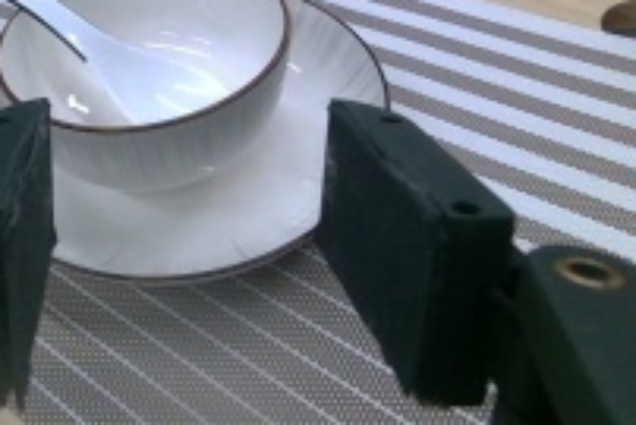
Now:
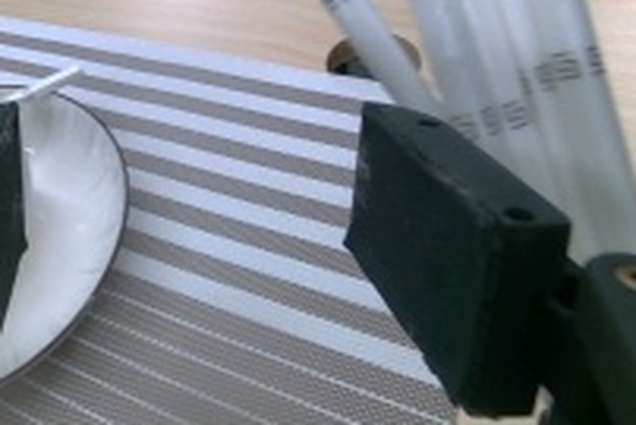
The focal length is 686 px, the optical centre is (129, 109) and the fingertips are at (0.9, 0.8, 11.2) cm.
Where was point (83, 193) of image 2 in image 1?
[314, 103]
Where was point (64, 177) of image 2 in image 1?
[295, 84]
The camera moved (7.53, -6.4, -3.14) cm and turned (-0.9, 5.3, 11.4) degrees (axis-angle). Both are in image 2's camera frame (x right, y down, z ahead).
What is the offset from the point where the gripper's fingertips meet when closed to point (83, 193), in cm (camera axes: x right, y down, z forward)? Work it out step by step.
In image 1: (314, 103)
Lens distortion: small
Without the rotation = (314, 103) rotated by (0.9, -5.3, -11.4) degrees = (242, 63)
Parallax in x = 242 - 83 = 159 px
Pixels from centre = 242 - 129 = 113 px
Depth = (focal length × move right - pixels from centre × move ahead) / parallax = (686 × 7.53 - 113 × (-3.14)) / 159 = (5165.58 - (-354.82)) / 159 = 5520.4 / 159 = 34.7 cm
Right of the camera = (x - centre x) × depth / focal length = (83 - 129) × 34.7 / 686 = -2.3 cm
Down from the camera = (y - centre y) × depth / focal length = (193 - 109) × 34.7 / 686 = 4.2 cm
Offset = (right, down, depth) - fingertips = (-2.3, 4.2, 34.7) - (0.9, 0.8, 11.2) = (-3.2, 3.4, 23.5) cm
Between the fingers? no
